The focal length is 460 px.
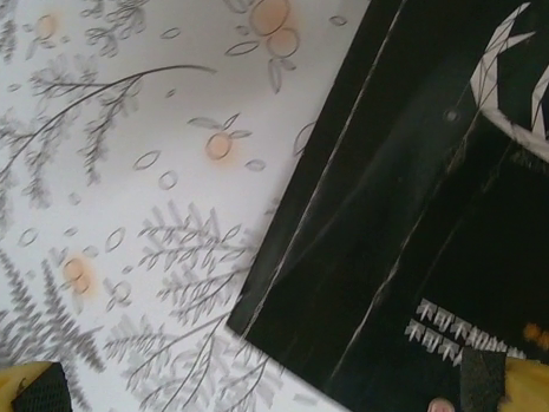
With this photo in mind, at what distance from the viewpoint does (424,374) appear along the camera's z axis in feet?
0.372

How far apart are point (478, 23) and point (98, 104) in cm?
12.6

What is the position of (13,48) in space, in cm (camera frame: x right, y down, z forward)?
(-10.5, -6.3, 18.1)

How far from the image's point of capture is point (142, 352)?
0.538 ft

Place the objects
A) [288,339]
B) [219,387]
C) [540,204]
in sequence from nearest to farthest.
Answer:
[540,204] → [288,339] → [219,387]

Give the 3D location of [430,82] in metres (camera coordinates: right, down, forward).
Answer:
(0.037, -0.029, 0.110)

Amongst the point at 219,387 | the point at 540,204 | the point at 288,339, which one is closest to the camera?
the point at 540,204

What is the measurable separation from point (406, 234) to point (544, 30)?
2.12 inches

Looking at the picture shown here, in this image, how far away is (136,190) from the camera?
6.34 inches

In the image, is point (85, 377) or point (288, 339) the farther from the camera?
point (85, 377)

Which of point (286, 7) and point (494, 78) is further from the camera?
point (286, 7)

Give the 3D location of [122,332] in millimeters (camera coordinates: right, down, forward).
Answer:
(-56, 46, 167)

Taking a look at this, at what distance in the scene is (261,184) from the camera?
143mm

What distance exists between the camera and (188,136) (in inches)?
5.97

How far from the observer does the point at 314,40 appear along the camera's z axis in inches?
5.26

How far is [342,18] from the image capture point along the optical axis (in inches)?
5.13

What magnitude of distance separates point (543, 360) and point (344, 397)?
4.8 centimetres

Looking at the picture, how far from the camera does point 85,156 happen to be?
169mm

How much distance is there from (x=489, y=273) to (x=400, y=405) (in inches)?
1.57

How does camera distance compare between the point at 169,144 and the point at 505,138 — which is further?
the point at 169,144

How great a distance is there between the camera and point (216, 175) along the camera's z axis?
0.148 metres

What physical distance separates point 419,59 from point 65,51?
130 mm

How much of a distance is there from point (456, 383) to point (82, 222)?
5.35 inches
